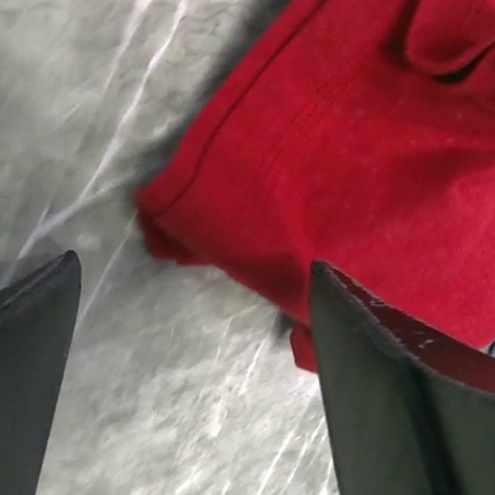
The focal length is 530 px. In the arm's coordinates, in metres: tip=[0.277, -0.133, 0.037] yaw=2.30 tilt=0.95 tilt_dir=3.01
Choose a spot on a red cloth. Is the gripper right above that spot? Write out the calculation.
Red cloth: at (436, 73)
Spot straight below the gripper: (130, 242)
Gap right in the picture ≈ 0.057 m
Gap up in the picture ≈ 0.053 m
Picture right, in the arm's axes = (cos(yaw), sin(yaw)) = (cos(2.30), sin(2.30)) = (-0.666, 0.746)
Picture up, in the arm's axes = (-sin(yaw), cos(yaw)) = (-0.746, -0.666)
Move = gap right * picture right + gap up * picture up = 0.057 * (-0.666, 0.746) + 0.053 * (-0.746, -0.666) = (-0.077, 0.007) m
Goal = tip + move = (0.277, -0.133) + (-0.077, 0.007) = (0.200, -0.126) m
Length of the move = sqrt((-0.077)^2 + 0.007^2) = 0.077 m
Lined up (within 0.02 m)? 0.077 >= 0.02, so no
